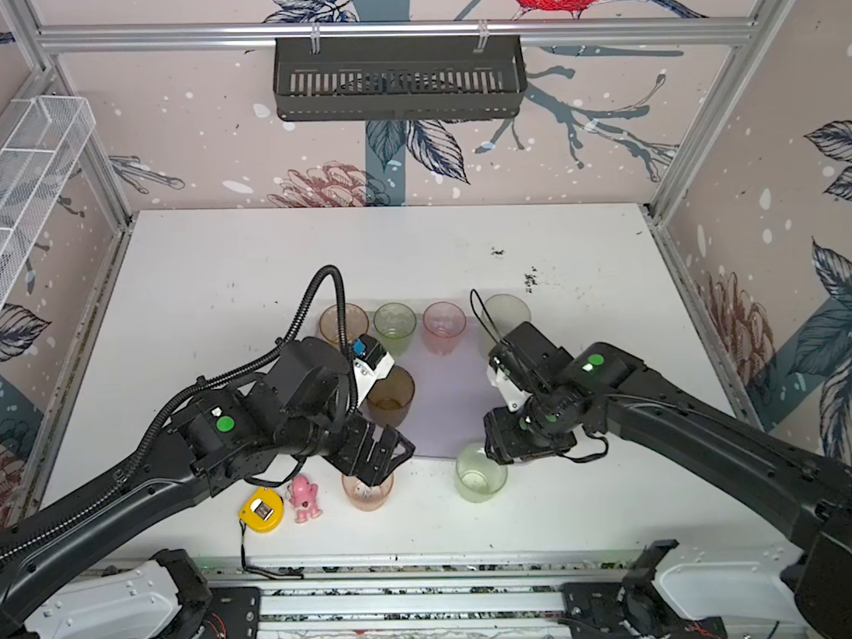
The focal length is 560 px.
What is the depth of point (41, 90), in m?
0.939
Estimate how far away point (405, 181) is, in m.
1.222
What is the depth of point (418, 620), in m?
0.752
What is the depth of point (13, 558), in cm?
41.2
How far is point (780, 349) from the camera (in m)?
0.908
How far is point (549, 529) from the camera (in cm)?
82.3
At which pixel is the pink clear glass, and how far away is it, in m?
(444, 325), 1.034 m
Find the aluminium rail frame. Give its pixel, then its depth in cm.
(333, 626), 73.6 cm
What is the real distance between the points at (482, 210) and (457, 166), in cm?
12.1
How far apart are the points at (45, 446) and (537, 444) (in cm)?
79.9
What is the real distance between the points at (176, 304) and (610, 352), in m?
0.795
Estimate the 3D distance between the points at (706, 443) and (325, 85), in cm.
73.6
